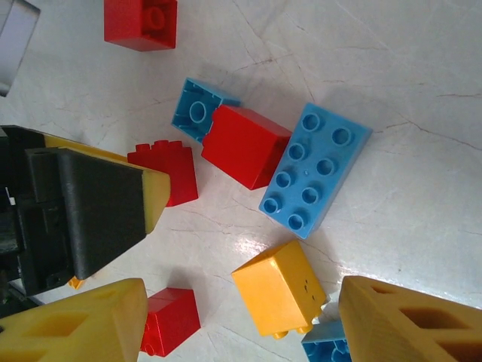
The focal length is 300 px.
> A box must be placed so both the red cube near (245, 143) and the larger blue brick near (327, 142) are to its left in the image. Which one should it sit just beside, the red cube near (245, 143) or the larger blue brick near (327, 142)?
the larger blue brick
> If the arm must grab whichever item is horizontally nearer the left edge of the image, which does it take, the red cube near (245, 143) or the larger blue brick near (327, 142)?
the red cube
